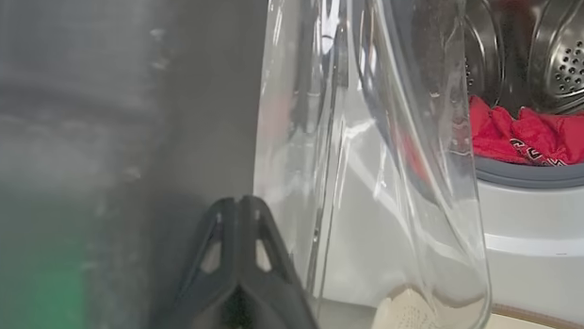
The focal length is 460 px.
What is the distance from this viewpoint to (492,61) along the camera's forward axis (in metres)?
0.82

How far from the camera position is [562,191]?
525mm

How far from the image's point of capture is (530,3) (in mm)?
758

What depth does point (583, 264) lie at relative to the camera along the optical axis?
0.54m

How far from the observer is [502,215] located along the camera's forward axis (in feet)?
1.83

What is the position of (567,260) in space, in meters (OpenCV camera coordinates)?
(0.310, 0.109, 0.540)

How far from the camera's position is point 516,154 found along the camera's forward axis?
1.776 feet

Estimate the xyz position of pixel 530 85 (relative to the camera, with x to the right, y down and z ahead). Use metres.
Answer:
(0.407, -0.135, 0.817)

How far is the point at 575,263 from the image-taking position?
54.0 cm

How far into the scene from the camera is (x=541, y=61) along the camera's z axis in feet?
2.59

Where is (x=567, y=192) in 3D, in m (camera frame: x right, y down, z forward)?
(0.300, 0.031, 0.523)

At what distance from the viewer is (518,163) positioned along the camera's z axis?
54.0cm
